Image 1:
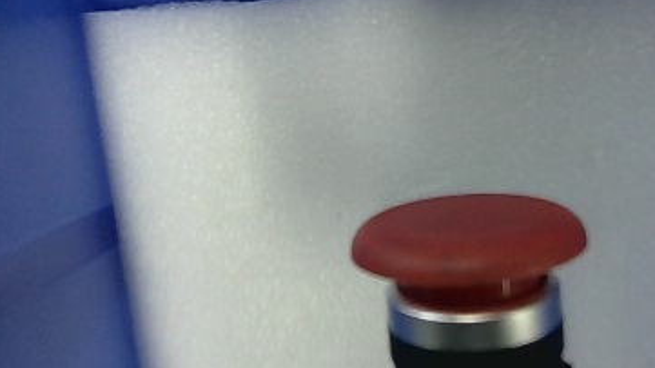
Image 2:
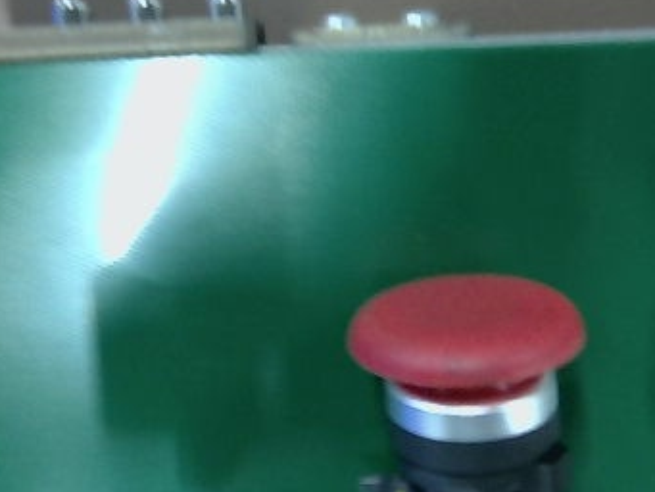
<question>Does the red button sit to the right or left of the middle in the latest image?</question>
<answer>Right.</answer>
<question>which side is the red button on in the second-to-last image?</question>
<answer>Right.</answer>
